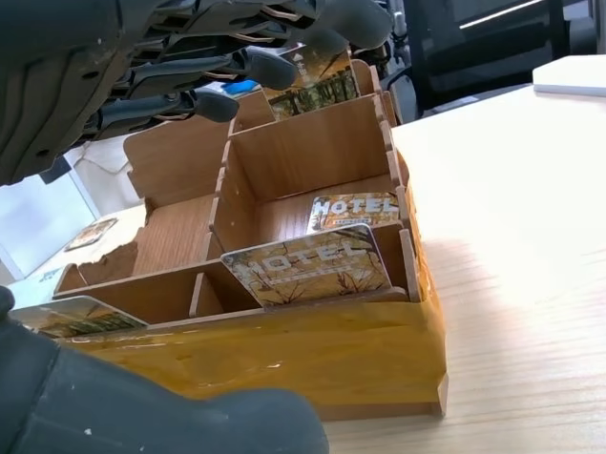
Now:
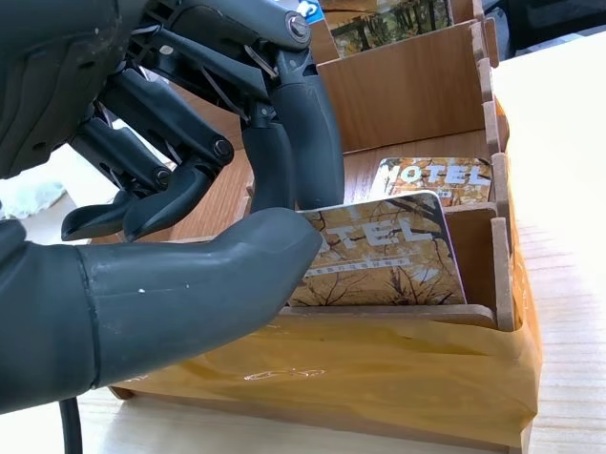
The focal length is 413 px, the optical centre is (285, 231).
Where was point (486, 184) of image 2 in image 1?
[395, 210]
